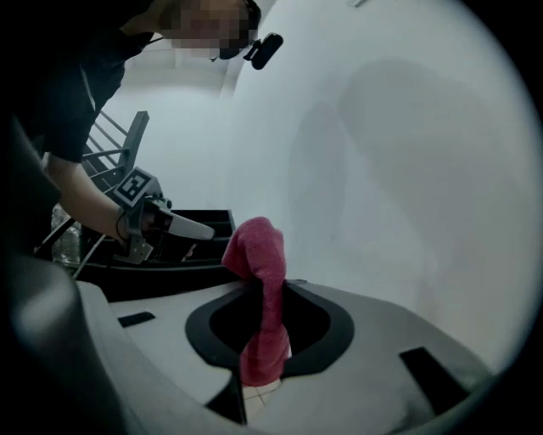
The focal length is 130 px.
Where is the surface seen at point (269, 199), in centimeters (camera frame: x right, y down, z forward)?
(-1.3, -5.5, 53.9)

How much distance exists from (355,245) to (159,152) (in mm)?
2855

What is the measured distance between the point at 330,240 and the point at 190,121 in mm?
2833

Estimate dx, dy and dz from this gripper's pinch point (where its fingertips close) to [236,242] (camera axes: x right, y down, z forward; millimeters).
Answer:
(-24, -27, -3)

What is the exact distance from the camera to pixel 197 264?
2.522ft

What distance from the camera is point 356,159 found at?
0.660ft

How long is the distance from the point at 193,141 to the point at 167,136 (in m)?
0.517

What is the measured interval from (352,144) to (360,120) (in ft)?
0.170

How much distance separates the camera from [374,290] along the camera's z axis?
162 mm

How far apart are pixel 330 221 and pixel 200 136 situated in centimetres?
264.2

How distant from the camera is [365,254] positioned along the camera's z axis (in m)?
0.189

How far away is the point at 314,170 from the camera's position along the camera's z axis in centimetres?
30.5

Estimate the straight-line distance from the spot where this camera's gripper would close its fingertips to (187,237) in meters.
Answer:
0.173

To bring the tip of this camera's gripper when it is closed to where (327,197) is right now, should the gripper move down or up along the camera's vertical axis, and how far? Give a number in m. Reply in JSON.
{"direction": "up", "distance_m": 0.086}

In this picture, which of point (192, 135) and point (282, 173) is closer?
point (282, 173)

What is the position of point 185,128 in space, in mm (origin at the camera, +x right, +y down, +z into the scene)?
(-1582, -1516, 1798)

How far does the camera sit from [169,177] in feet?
6.146

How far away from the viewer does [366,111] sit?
16.4 centimetres

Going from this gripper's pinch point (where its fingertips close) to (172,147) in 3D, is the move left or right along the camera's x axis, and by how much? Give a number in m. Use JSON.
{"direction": "left", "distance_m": 1.772}

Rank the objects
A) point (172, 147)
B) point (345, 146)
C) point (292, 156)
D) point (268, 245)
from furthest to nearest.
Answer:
point (172, 147), point (292, 156), point (345, 146), point (268, 245)

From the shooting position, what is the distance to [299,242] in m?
0.363

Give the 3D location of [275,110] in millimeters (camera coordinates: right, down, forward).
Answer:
(13, -445, 467)

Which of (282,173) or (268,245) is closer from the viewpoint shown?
(268,245)

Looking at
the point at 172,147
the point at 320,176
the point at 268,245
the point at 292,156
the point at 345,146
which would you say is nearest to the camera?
the point at 268,245

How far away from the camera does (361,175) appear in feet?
0.645

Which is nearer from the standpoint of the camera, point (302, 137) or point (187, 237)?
point (187, 237)

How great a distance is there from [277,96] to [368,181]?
550mm
